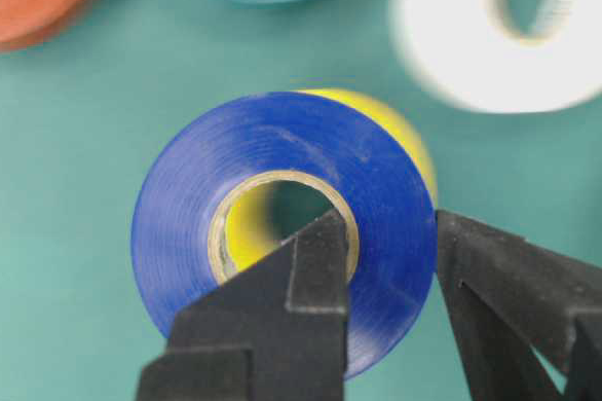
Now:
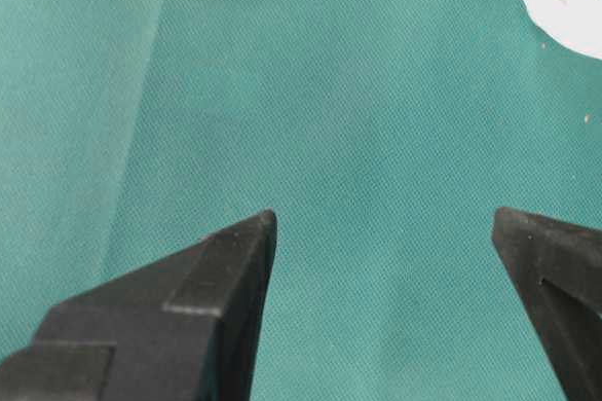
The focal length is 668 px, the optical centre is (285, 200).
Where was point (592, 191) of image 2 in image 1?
out of view
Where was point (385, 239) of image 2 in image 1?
out of view
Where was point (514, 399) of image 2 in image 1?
out of view
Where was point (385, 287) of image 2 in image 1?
out of view
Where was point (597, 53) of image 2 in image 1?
out of view
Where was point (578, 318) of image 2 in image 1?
on the gripper
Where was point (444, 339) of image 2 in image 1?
out of view
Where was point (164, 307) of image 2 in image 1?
on the gripper
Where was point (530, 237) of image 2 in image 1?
on the gripper
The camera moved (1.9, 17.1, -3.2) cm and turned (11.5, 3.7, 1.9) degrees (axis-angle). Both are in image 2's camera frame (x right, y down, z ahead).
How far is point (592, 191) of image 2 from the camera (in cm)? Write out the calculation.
In image 1: out of view, so can't triangulate
Depth ≈ 26.9 cm
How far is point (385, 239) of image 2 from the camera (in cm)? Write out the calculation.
In image 1: out of view, so can't triangulate
Depth ≈ 25.3 cm
